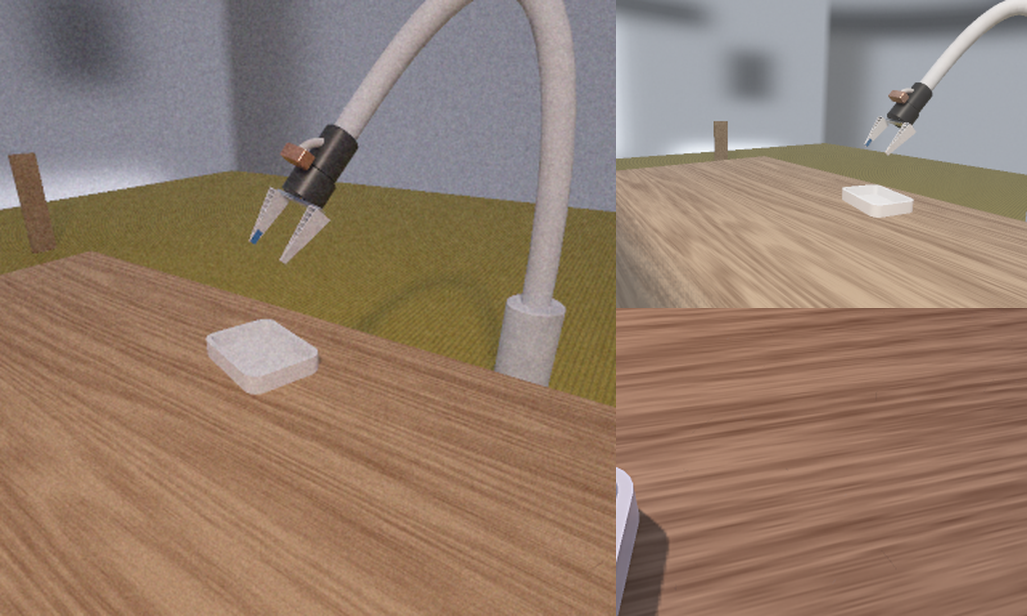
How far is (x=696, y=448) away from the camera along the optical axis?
0.332 m

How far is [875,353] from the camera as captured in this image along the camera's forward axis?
0.435m

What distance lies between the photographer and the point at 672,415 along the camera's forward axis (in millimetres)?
349

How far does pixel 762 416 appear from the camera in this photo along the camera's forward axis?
362 millimetres

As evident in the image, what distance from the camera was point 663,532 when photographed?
284 millimetres

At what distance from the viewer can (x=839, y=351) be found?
42.9 centimetres
